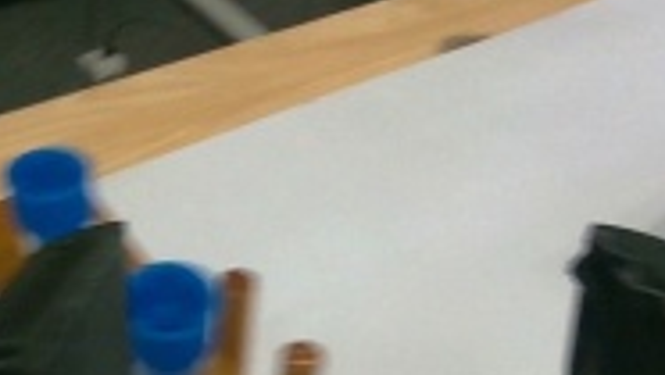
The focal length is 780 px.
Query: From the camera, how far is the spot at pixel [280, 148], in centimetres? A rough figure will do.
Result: The spot at pixel [280, 148] sits about 37 cm away.
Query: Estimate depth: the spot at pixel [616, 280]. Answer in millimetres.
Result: Somewhere near 91 mm.
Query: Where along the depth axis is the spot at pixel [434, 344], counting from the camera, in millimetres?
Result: The spot at pixel [434, 344] sits about 281 mm away.
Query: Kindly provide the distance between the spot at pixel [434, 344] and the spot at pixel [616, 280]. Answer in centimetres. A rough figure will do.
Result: Somewhere around 20 cm.
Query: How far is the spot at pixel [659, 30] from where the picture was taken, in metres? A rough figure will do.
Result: The spot at pixel [659, 30] sits about 0.51 m away.
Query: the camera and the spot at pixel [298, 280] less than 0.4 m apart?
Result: Yes
